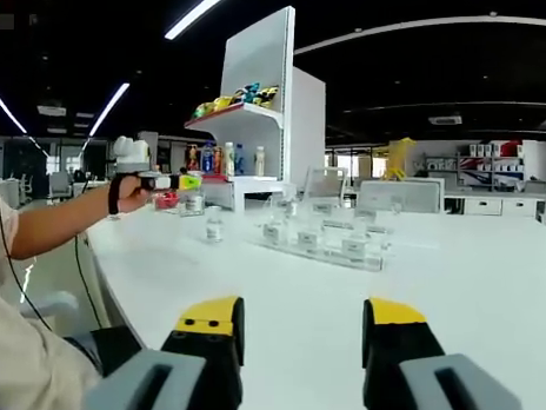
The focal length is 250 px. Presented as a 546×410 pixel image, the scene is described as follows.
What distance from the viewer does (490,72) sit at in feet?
7.578

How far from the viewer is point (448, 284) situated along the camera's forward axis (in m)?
0.323

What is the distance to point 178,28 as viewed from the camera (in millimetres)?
2108

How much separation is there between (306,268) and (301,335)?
22.1 cm

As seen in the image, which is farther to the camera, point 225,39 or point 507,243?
point 225,39

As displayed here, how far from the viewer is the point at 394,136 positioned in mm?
5087

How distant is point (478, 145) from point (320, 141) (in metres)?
4.156

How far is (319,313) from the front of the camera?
301 millimetres

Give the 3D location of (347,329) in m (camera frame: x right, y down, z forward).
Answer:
(0.083, 0.149, 0.258)

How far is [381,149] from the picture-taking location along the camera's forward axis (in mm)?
5135

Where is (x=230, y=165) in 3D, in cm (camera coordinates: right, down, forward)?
(-22.4, -20.0, 125.8)

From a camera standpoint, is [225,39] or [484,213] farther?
[225,39]

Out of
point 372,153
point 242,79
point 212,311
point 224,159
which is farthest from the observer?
point 372,153

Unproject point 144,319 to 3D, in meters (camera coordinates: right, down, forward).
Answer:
(-0.168, 0.148, 0.262)

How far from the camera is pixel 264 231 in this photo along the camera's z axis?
0.630 meters

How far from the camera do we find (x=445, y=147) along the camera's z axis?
466.0cm

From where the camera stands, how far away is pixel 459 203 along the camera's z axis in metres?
1.984

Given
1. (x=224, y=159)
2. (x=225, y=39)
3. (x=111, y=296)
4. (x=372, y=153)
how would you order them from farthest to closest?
(x=372, y=153) > (x=225, y=39) > (x=224, y=159) > (x=111, y=296)

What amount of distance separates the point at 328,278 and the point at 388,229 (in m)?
0.158

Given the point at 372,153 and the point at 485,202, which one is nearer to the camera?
the point at 485,202

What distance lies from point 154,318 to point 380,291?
327 mm

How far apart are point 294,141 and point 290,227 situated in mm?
2966

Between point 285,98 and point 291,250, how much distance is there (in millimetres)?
1078
